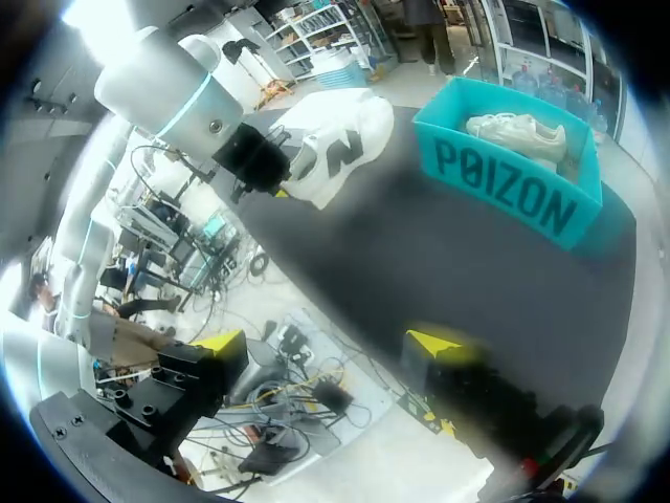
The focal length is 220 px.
Of the held shoe at x=332, y=145 and the surface at x=197, y=147, the one sitting further away is the held shoe at x=332, y=145.
Depth-wise, the surface at x=157, y=284 exceeds the surface at x=355, y=405 by 54 inches.
The distance between the lens and the shoebox at x=509, y=178 is 11 inches.
Between the shoebox at x=509, y=178 and the surface at x=355, y=405, the distance is 42 inches.
The distance between the lens and the surface at x=261, y=373 is 39 inches.
